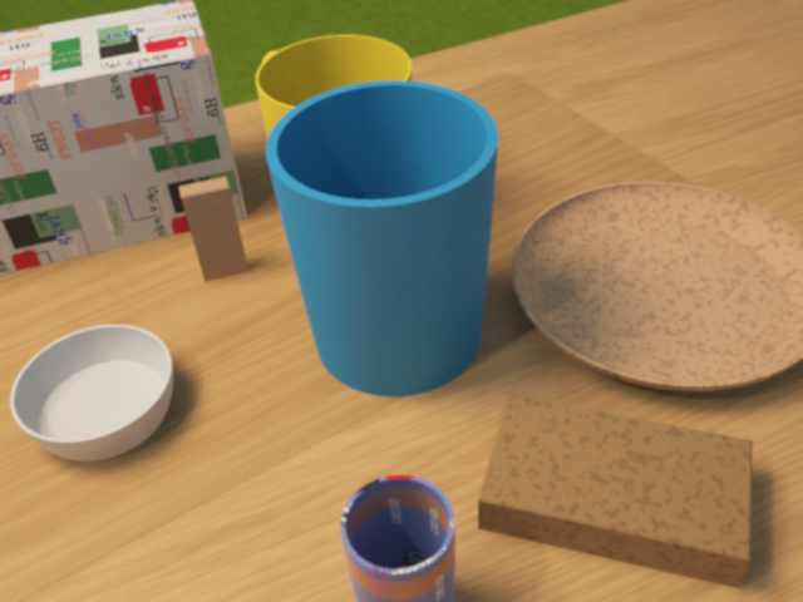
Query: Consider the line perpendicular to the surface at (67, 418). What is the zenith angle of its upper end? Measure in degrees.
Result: 0
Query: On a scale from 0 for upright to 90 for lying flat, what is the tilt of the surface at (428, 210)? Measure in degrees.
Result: 2
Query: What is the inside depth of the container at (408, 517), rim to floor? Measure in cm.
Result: 5.0
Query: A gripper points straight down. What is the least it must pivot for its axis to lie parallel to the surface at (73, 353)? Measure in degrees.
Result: 14
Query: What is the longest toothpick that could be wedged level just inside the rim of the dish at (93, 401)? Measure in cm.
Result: 6.6
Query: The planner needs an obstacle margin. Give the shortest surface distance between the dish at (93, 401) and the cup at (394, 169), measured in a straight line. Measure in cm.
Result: 6.3
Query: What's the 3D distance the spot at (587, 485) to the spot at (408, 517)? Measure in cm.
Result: 7.1
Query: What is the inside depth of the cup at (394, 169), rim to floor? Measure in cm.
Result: 10.6
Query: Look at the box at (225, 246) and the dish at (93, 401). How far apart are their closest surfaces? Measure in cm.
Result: 5.7
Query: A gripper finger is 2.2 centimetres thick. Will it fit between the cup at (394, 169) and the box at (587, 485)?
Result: yes
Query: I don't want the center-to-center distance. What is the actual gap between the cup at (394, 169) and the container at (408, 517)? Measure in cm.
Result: 8.1
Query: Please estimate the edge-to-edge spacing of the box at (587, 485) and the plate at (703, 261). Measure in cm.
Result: 2.3
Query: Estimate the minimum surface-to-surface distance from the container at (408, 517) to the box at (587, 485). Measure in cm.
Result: 2.6
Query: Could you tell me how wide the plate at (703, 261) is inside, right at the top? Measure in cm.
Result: 14.4
